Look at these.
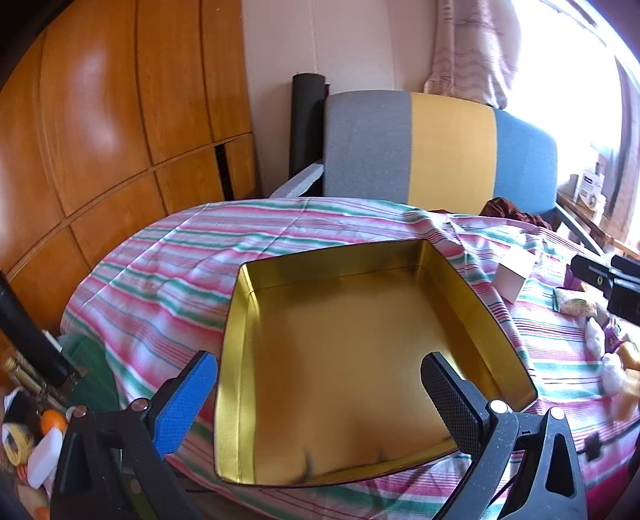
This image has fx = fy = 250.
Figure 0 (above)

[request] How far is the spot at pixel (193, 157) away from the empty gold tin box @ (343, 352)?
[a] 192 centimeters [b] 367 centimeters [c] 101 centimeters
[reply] c
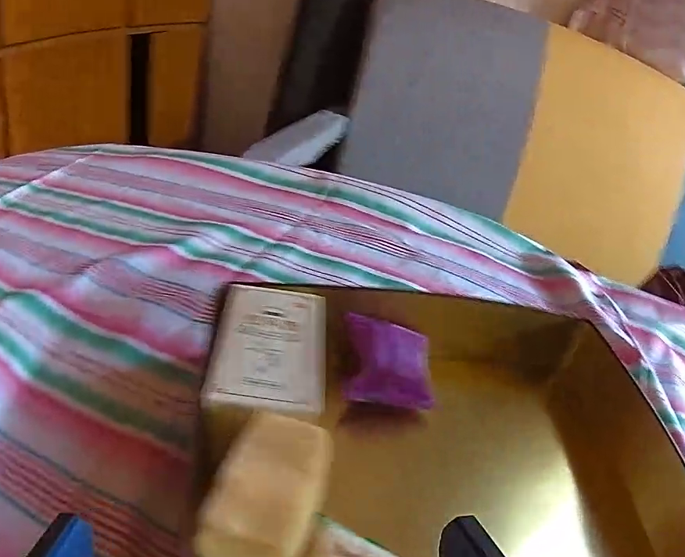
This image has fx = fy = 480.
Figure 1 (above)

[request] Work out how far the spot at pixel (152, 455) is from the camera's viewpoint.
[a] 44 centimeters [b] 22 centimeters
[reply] b
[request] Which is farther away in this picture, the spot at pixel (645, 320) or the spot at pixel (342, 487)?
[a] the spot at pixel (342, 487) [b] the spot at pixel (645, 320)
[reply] b
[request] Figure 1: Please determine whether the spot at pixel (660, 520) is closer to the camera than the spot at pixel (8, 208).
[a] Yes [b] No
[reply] a
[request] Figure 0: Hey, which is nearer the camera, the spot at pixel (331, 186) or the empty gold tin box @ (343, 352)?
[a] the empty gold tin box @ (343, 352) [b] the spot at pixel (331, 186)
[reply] a
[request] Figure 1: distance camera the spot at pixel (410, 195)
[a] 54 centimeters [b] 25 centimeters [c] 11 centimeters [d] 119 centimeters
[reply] a
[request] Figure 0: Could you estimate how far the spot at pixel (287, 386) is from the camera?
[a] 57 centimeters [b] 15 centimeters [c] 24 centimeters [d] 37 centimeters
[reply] c
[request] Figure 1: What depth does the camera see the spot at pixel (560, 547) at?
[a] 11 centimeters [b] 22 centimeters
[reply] b
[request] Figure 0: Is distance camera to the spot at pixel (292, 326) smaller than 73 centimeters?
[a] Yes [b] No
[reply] a
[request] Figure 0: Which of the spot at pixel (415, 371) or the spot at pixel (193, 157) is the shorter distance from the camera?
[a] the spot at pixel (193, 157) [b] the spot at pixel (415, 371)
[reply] b
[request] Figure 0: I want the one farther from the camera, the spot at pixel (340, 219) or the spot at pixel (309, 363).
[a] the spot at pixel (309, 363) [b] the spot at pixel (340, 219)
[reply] b
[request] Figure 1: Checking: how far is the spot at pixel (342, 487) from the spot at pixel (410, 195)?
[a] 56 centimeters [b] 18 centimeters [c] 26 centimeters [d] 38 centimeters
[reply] d
